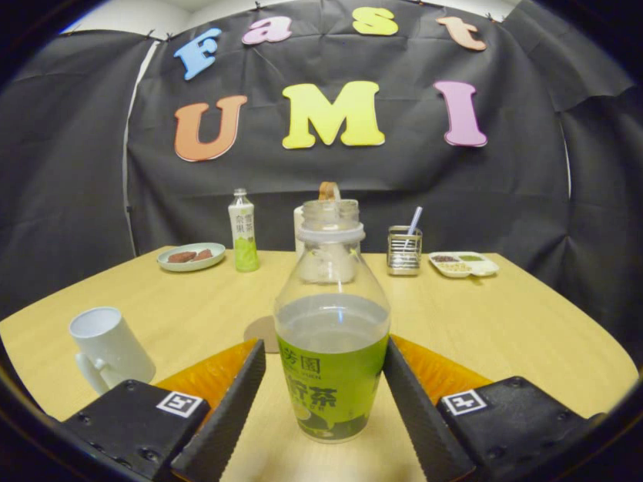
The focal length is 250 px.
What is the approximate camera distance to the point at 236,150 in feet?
2.489

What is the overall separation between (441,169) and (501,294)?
1.523 ft

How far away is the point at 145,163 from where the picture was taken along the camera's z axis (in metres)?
0.801

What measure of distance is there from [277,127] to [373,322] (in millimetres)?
794

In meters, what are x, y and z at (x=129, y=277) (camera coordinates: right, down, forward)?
(-0.507, 0.109, 0.500)

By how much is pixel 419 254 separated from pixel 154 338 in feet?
1.766

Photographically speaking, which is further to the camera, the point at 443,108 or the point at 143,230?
the point at 143,230

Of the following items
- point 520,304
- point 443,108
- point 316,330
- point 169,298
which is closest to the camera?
point 316,330

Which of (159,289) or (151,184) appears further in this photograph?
(151,184)

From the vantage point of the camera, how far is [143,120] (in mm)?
766

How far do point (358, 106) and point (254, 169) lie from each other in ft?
1.349

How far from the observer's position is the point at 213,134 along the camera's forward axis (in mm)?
759

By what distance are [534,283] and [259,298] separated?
2.008ft

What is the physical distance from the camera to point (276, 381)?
0.230m

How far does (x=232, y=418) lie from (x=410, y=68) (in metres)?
0.981

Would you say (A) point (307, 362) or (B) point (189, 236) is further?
(B) point (189, 236)

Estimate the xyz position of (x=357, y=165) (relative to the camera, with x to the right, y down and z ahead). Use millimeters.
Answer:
(109, -263, 714)

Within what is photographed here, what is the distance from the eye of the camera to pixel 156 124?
2.521 feet

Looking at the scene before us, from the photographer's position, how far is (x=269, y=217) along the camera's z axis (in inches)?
31.01

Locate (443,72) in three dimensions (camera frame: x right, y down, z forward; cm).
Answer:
(40.8, -65.5, 56.1)

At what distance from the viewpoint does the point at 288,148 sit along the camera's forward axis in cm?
73.6

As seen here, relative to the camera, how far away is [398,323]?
34.7 centimetres

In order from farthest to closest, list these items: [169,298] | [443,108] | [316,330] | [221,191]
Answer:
[221,191] > [443,108] > [169,298] > [316,330]
